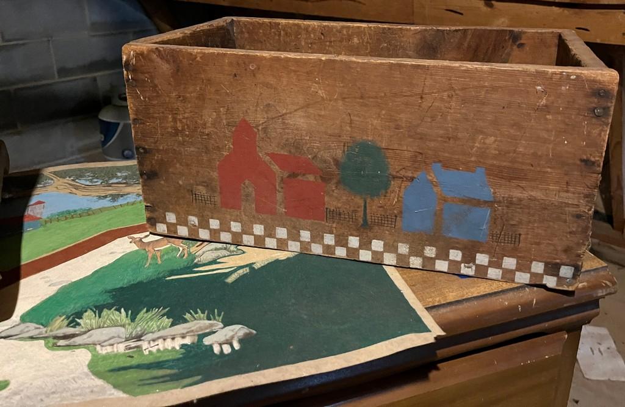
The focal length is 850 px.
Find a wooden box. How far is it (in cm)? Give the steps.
Pixel: (374, 142)
Opposite edges: (134, 119), (599, 160)
Apparent span = sqrt((599 - 134)^2 + (160 - 119)^2) = 467 px
Actual span ≈ 45.0 cm
Distance = focal length * actual span / apparent span = 850 * 45.0 / 467 = 81.9 cm
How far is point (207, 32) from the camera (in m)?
0.951
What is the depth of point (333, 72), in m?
0.787
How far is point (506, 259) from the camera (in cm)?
81.1
